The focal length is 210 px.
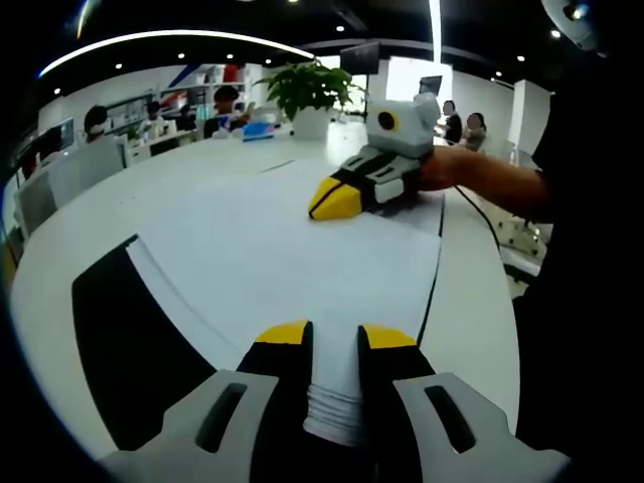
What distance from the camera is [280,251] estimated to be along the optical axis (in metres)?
0.184

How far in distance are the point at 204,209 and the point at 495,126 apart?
5711mm

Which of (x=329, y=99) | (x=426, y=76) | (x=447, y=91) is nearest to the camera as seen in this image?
(x=329, y=99)

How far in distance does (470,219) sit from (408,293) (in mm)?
195

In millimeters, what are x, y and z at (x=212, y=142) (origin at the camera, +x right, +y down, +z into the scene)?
(-541, -425, 796)

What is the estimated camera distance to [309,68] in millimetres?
550

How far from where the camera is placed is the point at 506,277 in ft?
0.536

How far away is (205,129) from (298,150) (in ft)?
4.107

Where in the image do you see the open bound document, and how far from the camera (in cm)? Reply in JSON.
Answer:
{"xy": [291, 252], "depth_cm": 18.4}

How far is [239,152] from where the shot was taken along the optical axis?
554 millimetres

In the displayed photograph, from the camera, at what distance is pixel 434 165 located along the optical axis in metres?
0.226

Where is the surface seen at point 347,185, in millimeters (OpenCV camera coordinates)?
(16, -49, 206)

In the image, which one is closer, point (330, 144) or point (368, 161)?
point (368, 161)

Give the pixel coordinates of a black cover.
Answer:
(130, 352)

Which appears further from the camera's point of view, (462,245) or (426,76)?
(426,76)

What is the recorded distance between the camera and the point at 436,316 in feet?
0.433

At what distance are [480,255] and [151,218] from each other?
424mm

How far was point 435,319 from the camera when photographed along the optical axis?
13.0 centimetres

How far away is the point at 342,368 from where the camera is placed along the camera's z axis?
10.1 cm
